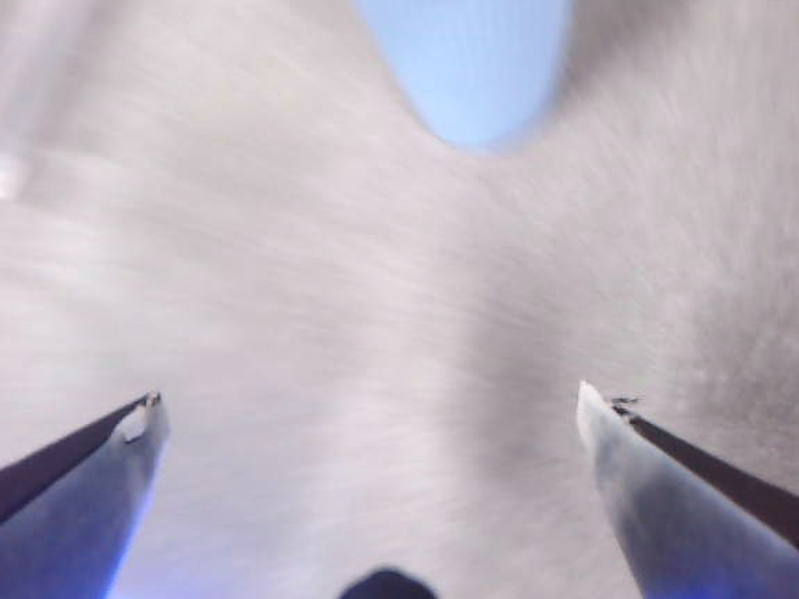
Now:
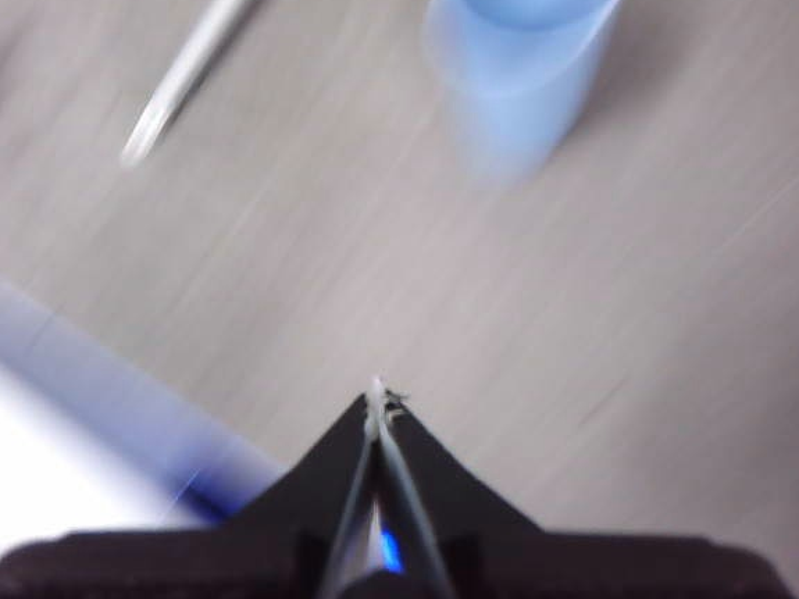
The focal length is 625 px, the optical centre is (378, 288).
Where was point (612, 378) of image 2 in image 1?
hidden
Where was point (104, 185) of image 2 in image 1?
out of view
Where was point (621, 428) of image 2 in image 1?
hidden
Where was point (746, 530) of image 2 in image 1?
out of view
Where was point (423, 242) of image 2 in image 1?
[372, 290]
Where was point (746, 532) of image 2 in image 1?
out of view
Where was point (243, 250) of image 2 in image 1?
[128, 331]
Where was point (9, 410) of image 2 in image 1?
out of view
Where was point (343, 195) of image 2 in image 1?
[259, 236]
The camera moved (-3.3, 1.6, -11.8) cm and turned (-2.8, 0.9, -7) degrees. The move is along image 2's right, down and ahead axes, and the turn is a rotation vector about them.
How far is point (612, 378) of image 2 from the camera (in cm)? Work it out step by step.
Match in image 1: hidden, so can't triangulate
Estimated depth ≈ 33.4 cm
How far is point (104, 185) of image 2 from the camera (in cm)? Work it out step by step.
Match in image 1: out of view, so can't triangulate
Estimated depth ≈ 44.7 cm
